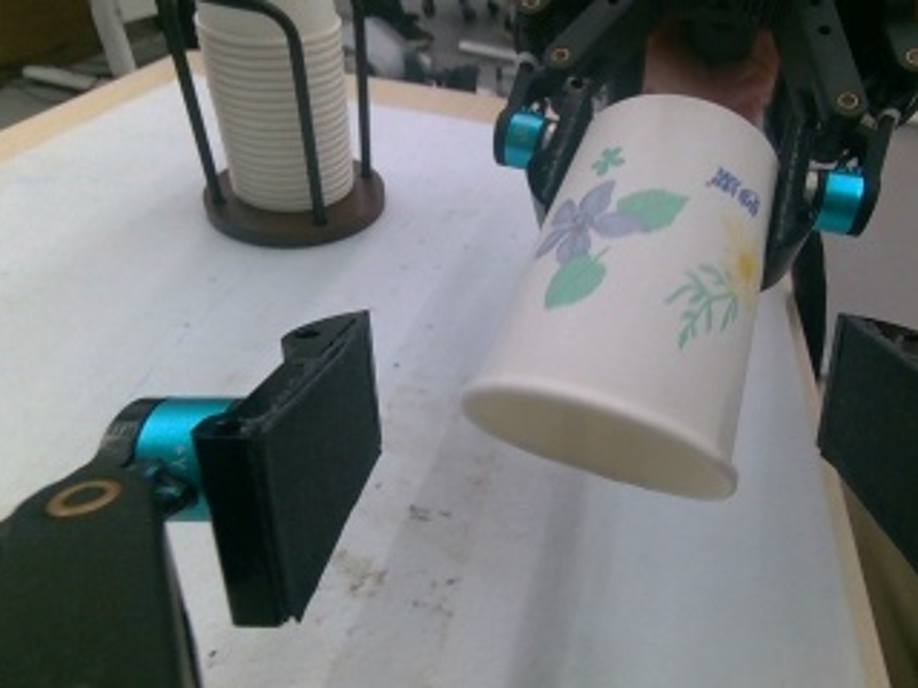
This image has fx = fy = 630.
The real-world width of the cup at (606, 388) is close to 4.9 cm.
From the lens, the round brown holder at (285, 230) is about 35.3 cm away.
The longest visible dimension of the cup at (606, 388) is 8.8 cm.
